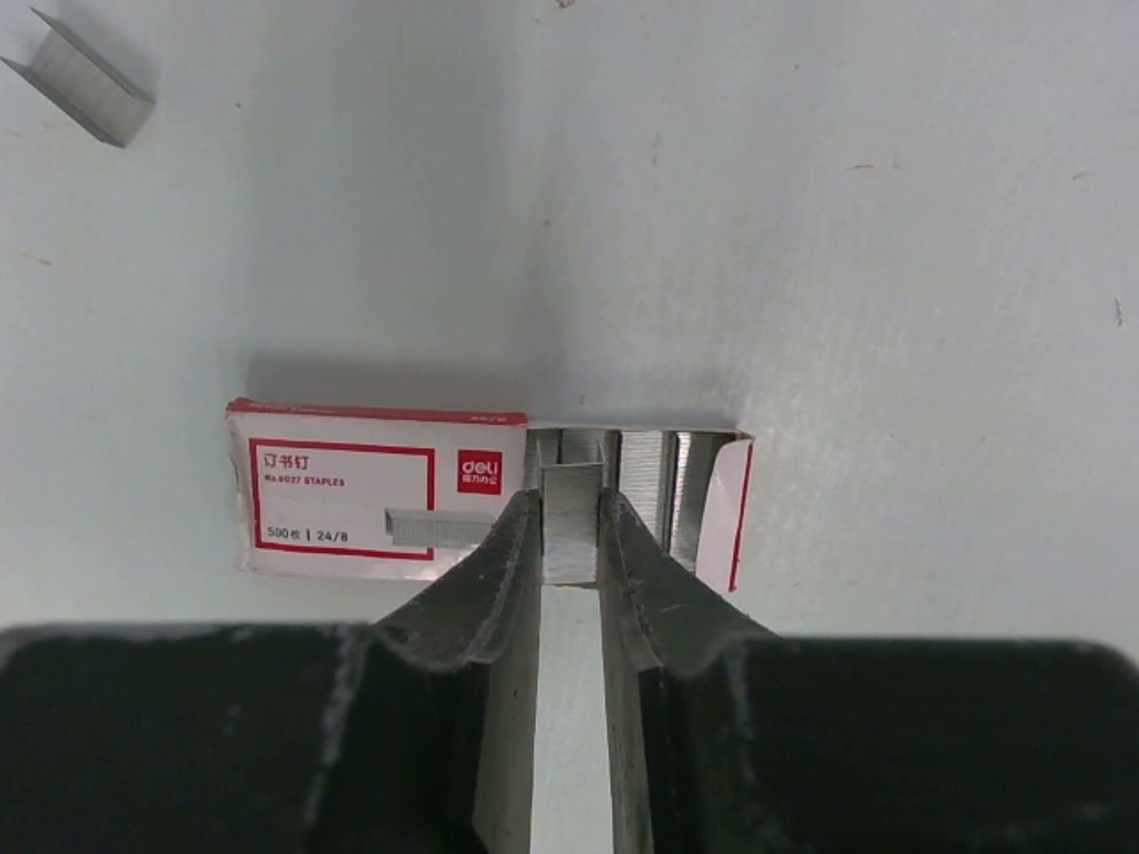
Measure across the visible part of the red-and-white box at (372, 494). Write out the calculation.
Physical span ≈ 3.9 cm
Endpoints: (368, 577), (377, 410)
Apparent span = √((377 − 368)² + (577 − 410)²) = 167 px
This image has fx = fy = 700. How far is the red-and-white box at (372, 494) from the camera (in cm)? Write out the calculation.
Distance from the camera = focal length × physical span ÷ apparent span = 700 × 3.9 ÷ 167 = 16.3 cm
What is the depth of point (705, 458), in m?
0.16
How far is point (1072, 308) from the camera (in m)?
0.16
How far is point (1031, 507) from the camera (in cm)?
17.1
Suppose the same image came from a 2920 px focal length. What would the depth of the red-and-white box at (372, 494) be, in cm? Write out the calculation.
Distance from the camera = focal length × physical span ÷ apparent span = 2920 × 3.9 ÷ 167 = 68.2 cm
